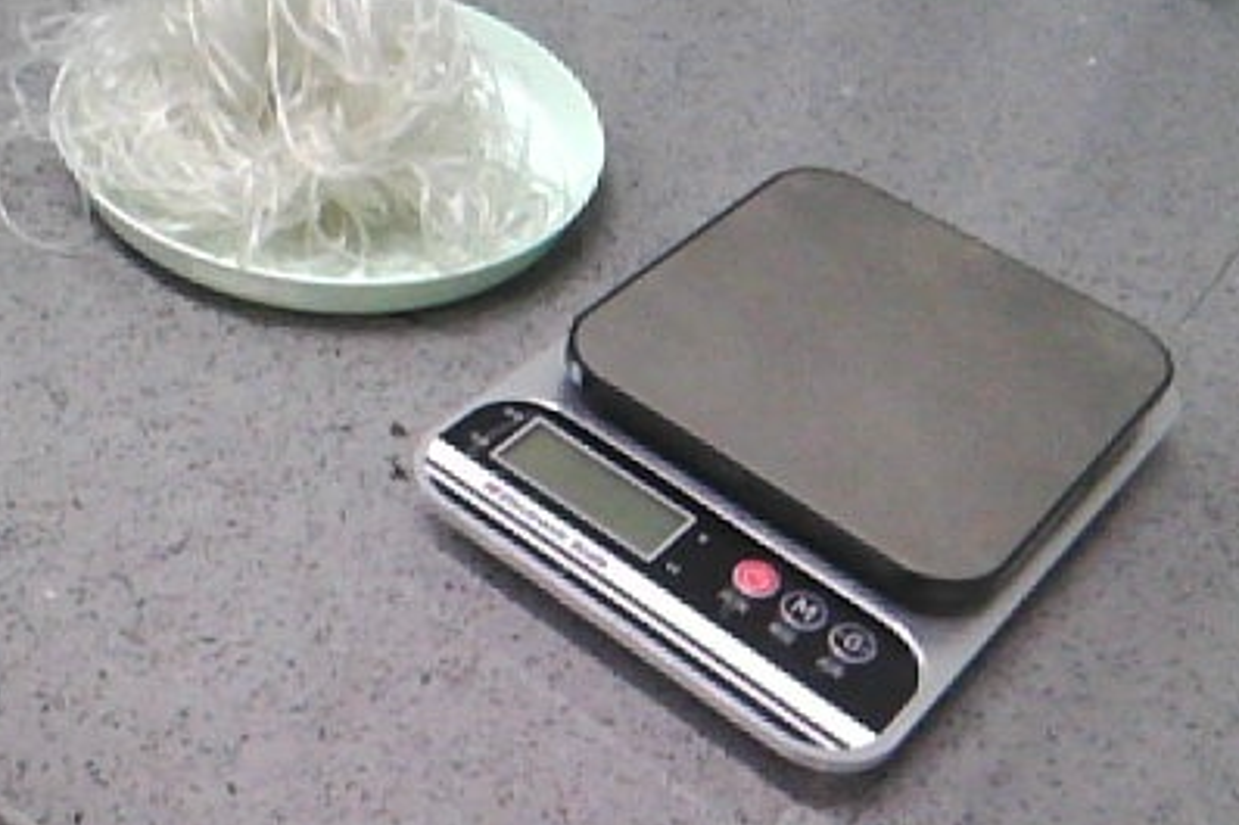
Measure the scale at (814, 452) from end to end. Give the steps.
True span ≈ 14.1 cm
Opposite edges: (628, 280), (1013, 610)
Span in pixels = sqrt((1013 - 628)^2 + (610 - 280)^2) = 507 px
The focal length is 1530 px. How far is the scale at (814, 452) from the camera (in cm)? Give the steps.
Depth = focal length * true span / span in pixels = 1530 * 14.1 / 507 = 42.6 cm
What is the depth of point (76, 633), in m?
0.38
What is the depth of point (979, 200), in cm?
56.2
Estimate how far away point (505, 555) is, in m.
0.40
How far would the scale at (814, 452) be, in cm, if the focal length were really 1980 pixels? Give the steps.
Depth = focal length * true span / span in pixels = 1980 * 14.1 / 507 = 55.1 cm
